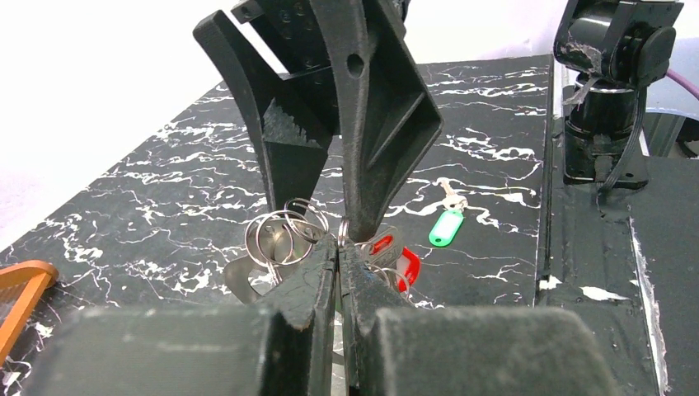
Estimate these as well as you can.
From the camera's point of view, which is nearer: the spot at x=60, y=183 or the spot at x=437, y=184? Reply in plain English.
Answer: The spot at x=437, y=184 is in front.
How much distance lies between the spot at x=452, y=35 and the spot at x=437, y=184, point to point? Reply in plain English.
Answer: About 14.7 in, straight-line.
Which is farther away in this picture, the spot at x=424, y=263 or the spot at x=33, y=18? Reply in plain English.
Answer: The spot at x=33, y=18 is more distant.
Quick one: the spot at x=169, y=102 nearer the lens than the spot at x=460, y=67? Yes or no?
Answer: no
